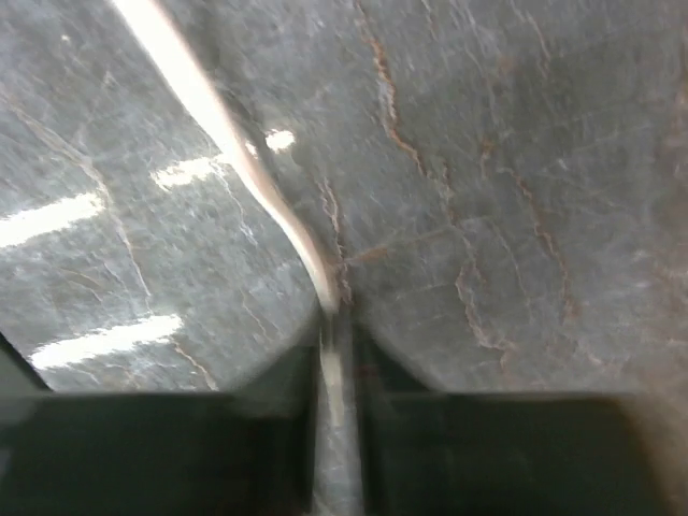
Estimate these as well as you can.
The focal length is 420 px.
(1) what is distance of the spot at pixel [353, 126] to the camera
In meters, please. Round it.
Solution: ~0.12 m
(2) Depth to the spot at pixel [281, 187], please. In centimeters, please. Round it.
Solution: ~13 cm
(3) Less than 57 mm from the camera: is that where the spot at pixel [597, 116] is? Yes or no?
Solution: no
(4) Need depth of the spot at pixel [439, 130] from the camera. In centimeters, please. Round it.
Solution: ~12 cm
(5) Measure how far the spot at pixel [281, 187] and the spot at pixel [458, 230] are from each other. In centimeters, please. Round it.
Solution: ~6 cm
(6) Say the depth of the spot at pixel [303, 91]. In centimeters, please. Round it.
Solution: ~11 cm
